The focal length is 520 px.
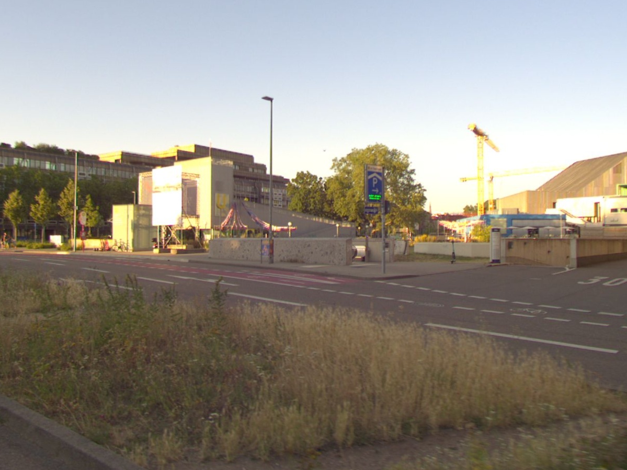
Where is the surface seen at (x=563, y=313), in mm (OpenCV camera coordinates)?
(5352, 1631, 11462)

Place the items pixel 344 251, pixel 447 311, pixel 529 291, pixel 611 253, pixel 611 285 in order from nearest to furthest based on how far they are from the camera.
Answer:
1. pixel 447 311
2. pixel 529 291
3. pixel 611 285
4. pixel 344 251
5. pixel 611 253

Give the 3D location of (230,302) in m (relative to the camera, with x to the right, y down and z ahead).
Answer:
(-1.82, 1.45, 11.40)

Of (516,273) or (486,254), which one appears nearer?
(516,273)

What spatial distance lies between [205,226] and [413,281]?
56.0 metres

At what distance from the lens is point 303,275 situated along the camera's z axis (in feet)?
69.5

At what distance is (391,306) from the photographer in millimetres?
11627

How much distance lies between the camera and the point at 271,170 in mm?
27785

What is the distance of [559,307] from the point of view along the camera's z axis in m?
12.6

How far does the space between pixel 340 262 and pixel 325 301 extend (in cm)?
1654

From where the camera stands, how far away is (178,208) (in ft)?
135

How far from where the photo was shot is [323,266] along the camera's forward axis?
2466 cm

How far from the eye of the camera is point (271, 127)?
27767 millimetres

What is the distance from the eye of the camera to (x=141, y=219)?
4680 centimetres

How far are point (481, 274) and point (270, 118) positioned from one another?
523 inches

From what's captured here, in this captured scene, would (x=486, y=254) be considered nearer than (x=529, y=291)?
No

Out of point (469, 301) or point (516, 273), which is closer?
point (469, 301)

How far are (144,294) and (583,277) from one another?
1701 cm

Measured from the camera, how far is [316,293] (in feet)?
46.7

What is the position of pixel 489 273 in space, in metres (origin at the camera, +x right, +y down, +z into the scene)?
(7.47, 1.58, 22.61)

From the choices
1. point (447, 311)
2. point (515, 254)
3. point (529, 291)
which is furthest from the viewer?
point (515, 254)

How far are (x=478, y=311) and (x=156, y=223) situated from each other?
35.8 metres

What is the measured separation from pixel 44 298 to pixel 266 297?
487 centimetres
